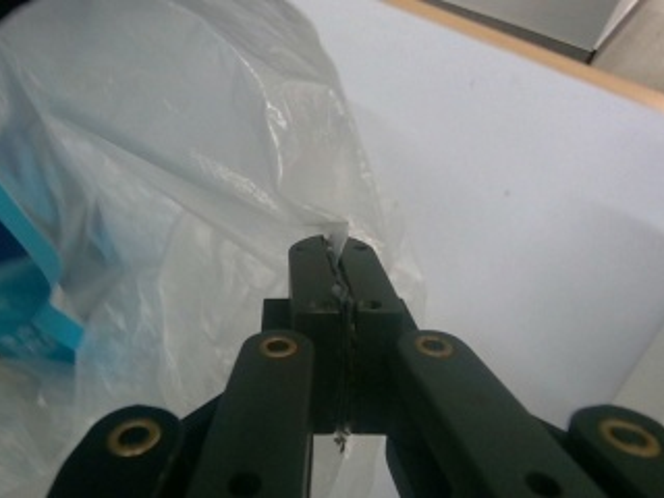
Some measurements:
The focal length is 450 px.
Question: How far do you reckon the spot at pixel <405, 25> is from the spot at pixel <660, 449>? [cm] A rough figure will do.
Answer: Roughly 36 centimetres.

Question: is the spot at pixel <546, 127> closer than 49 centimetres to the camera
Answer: Yes.

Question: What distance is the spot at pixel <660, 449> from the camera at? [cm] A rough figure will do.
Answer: 6 centimetres or so.

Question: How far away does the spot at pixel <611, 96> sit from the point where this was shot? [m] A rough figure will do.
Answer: It's 0.31 metres away.

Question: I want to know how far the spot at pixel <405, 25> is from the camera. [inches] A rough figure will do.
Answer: The camera is 14 inches from the spot at pixel <405, 25>.

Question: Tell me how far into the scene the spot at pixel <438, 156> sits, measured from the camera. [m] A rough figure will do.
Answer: 0.26 metres.

